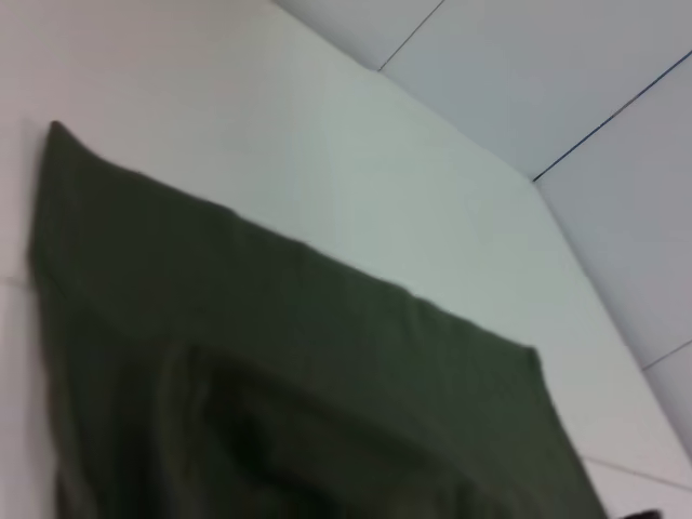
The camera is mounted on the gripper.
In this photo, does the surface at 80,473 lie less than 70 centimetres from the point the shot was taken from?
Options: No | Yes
Yes

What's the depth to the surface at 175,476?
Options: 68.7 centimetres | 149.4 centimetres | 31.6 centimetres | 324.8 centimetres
31.6 centimetres

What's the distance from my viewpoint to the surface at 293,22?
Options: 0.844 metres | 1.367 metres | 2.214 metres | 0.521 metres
0.844 metres

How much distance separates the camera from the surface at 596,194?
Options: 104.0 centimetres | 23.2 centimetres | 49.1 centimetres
104.0 centimetres

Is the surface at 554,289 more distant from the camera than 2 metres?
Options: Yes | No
No

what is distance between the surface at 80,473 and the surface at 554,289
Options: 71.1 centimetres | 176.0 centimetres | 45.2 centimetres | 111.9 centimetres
71.1 centimetres

